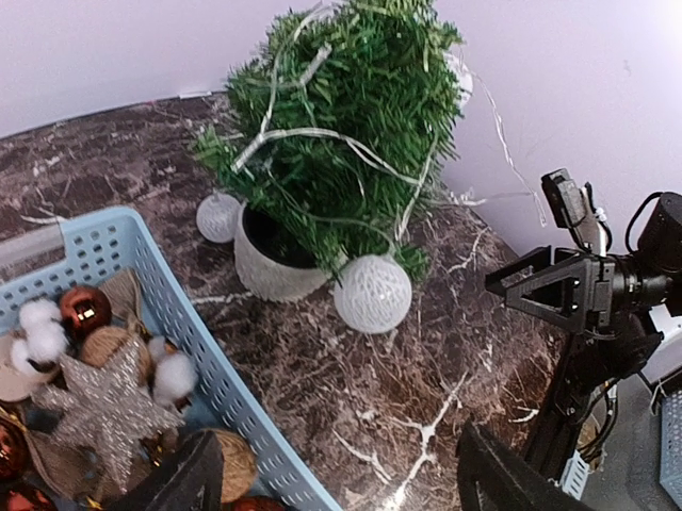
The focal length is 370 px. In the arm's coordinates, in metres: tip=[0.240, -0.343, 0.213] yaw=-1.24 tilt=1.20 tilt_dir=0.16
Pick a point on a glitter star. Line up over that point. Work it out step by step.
Glitter star: pixel (110, 412)
Spot straight below the gripper: (243, 493)
Error right in the picture ≈ -0.093 m
Error up in the picture ≈ 0.033 m
Picture right, in the arm's axes = (cos(yaw), sin(yaw)) = (cos(-1.24), sin(-1.24)) = (0.325, -0.946)
Picture up, in the arm's axes = (-sin(yaw), cos(yaw)) = (0.946, 0.325)
Move = error right × picture right + error up × picture up = -0.093 × (0.325, -0.946) + 0.033 × (0.946, 0.325) = (0.001, 0.099) m
Goal = tip + move = (0.240, -0.343) + (0.001, 0.099) = (0.241, -0.244) m
Distance to move = √(0.001² + 0.099²) = 0.099 m
Lined up to begin with (within 0.02 m)? 0.099 ≥ 0.02, so no
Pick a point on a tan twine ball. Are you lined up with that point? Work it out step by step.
Tan twine ball: pixel (240, 471)
Spot straight below the gripper: (243, 493)
Error right in the picture ≈ -0.005 m
Error up in the picture ≈ 0.014 m
Picture right, in the arm's axes = (cos(yaw), sin(yaw)) = (cos(-1.24), sin(-1.24)) = (0.325, -0.946)
Picture up, in the arm's axes = (-sin(yaw), cos(yaw)) = (0.946, 0.325)
Move = error right × picture right + error up × picture up = -0.005 × (0.325, -0.946) + 0.014 × (0.946, 0.325) = (0.012, 0.009) m
Goal = tip + move = (0.240, -0.343) + (0.012, 0.009) = (0.252, -0.334) m
Distance to move = √(0.012² + 0.009²) = 0.015 m
Lined up (within 0.02 m)? 0.015 < 0.02, so yes
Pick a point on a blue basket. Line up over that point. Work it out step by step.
Blue basket: pixel (102, 242)
Spot straight below the gripper: (243, 493)
Error right in the picture ≈ -0.144 m
Error up in the picture ≈ 0.162 m
Picture right, in the arm's axes = (cos(yaw), sin(yaw)) = (cos(-1.24), sin(-1.24)) = (0.325, -0.946)
Picture up, in the arm's axes = (-sin(yaw), cos(yaw)) = (0.946, 0.325)
Move = error right × picture right + error up × picture up = -0.144 × (0.325, -0.946) + 0.162 × (0.946, 0.325) = (0.106, 0.189) m
Goal = tip + move = (0.240, -0.343) + (0.106, 0.189) = (0.346, -0.154) m
Distance to move = √(0.106² + 0.189²) = 0.217 m
Lined up to begin with (within 0.02 m)? 0.217 ≥ 0.02, so no
